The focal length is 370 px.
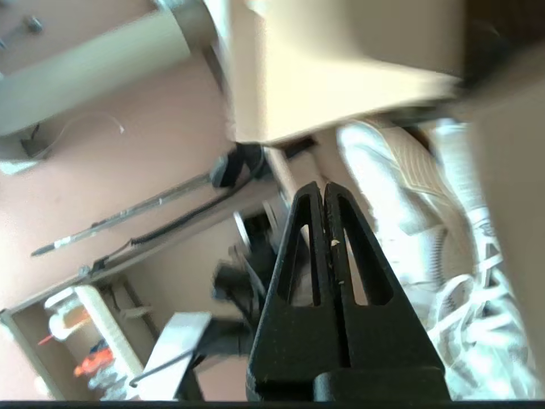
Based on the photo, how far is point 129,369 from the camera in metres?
1.22

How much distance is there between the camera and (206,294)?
5.083 feet

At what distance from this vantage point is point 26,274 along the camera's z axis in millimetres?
1461

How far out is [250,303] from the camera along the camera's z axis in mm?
564

